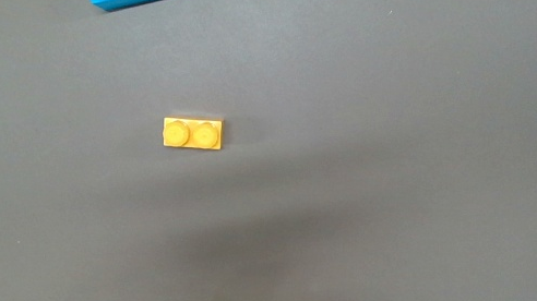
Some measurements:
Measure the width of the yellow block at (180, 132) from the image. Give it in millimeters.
Roughly 31 millimeters
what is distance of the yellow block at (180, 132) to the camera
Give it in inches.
Roughly 17.9 inches
